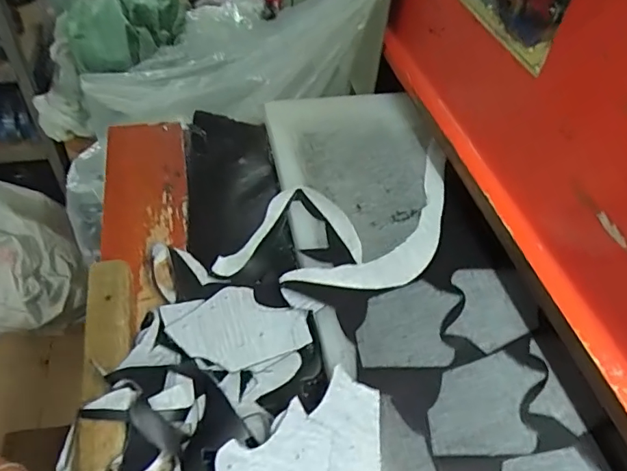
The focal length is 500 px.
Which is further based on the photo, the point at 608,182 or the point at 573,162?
the point at 573,162

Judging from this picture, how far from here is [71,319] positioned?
145.4 centimetres

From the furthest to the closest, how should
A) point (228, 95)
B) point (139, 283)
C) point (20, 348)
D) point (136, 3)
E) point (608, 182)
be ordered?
point (20, 348) > point (136, 3) > point (228, 95) > point (608, 182) > point (139, 283)

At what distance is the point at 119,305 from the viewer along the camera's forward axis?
0.507 m

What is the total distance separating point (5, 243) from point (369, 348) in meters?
1.210

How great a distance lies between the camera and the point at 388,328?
544 mm

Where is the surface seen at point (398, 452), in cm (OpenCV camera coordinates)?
(7.9, 20.1, 45.8)

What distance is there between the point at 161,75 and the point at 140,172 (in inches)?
11.05

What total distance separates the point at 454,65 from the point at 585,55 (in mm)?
251

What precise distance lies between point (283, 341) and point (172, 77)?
0.560 meters

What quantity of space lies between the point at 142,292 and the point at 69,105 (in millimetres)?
802

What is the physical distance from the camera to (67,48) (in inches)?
48.95

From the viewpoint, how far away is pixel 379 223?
0.645m

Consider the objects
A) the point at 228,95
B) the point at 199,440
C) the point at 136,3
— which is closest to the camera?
the point at 199,440

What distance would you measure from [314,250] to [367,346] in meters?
0.142

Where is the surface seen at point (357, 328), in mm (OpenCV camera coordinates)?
(48, 100, 537)

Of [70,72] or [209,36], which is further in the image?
[70,72]

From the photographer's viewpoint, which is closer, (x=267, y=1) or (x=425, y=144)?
(x=425, y=144)

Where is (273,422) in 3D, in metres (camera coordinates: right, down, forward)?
(-0.038, 0.175, 0.466)

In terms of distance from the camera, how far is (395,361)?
51.8 centimetres

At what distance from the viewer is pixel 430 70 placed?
774mm

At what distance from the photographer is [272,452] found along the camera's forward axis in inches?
17.65

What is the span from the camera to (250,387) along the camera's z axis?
51.2 cm
